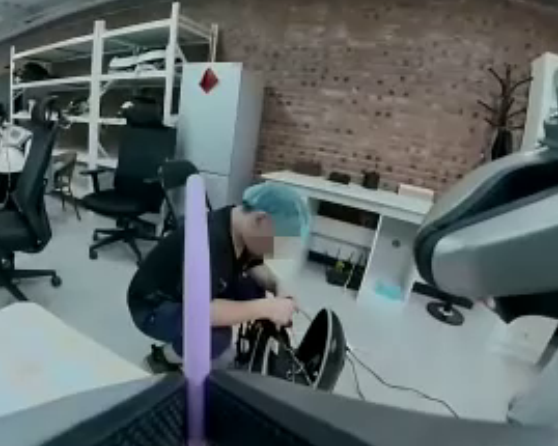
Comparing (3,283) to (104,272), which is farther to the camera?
(104,272)

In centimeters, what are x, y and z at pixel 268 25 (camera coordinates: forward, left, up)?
(271.2, 1.8, 183.8)

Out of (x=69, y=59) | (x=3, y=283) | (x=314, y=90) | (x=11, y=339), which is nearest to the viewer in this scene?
(x=11, y=339)

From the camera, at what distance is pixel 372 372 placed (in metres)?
1.72

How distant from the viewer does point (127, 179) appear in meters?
2.37

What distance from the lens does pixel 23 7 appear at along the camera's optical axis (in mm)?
3336

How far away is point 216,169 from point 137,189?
0.67 metres

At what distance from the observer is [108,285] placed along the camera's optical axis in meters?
1.80

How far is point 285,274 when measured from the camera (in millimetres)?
2598

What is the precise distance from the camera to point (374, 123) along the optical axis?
104.47 inches

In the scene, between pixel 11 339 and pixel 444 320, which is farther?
pixel 444 320

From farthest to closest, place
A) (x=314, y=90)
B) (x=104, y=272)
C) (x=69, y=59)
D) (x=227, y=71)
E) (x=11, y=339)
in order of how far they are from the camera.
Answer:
1. (x=69, y=59)
2. (x=314, y=90)
3. (x=227, y=71)
4. (x=104, y=272)
5. (x=11, y=339)

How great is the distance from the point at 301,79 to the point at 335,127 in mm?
521

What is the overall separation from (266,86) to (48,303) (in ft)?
8.42

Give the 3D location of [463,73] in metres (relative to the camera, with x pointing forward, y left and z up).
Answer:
(2.342, -1.515, 1.153)

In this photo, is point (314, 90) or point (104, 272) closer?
point (104, 272)

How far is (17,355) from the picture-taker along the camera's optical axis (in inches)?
10.32

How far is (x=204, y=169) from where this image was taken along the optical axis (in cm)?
251.2

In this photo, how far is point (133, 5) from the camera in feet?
10.03

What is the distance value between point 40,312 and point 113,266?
1.93 metres

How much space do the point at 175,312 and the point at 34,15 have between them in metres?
5.44

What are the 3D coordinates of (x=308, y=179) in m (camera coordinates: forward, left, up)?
(2.644, -0.244, 0.357)

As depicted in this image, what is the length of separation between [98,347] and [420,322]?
7.990ft
